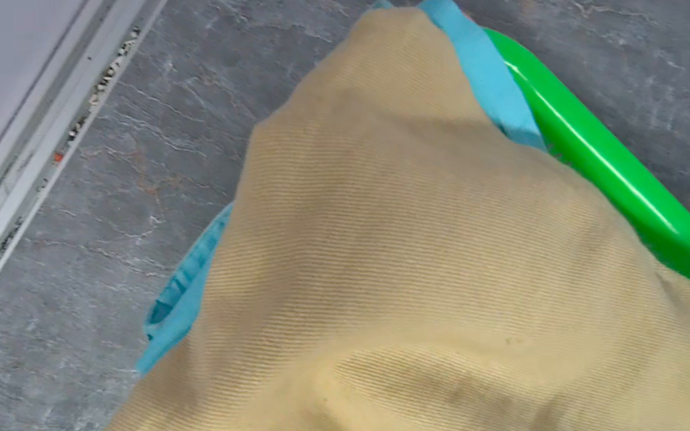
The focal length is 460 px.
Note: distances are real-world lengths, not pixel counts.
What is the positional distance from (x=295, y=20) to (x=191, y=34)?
0.076 meters

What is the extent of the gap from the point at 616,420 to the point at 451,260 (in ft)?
0.353

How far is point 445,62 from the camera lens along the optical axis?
0.678 feet

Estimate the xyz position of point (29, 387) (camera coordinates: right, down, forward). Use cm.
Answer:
(-21.9, 11.1, 27.6)

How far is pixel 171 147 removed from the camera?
318 millimetres

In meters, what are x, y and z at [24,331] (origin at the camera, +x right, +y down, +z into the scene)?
(-0.222, 0.074, 0.279)

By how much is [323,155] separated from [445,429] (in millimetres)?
110

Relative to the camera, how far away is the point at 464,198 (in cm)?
17.7

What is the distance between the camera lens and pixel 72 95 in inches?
12.44

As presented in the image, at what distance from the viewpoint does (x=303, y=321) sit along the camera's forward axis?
0.154m

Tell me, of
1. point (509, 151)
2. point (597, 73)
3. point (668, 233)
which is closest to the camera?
point (509, 151)

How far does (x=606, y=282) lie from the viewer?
197 mm

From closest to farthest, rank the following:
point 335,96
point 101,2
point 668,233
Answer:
point 335,96 < point 668,233 < point 101,2

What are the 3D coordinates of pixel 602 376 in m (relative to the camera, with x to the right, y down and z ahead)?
(0.105, 0.064, 0.201)

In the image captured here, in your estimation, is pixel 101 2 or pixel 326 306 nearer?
pixel 326 306

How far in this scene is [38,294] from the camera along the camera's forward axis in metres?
0.285

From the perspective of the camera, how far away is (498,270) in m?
0.177

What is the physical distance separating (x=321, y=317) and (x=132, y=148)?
0.739 feet

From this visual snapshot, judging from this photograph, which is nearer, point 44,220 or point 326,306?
point 326,306

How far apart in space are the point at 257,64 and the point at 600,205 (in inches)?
9.26

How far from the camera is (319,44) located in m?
0.352

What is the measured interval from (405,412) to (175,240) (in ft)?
0.675
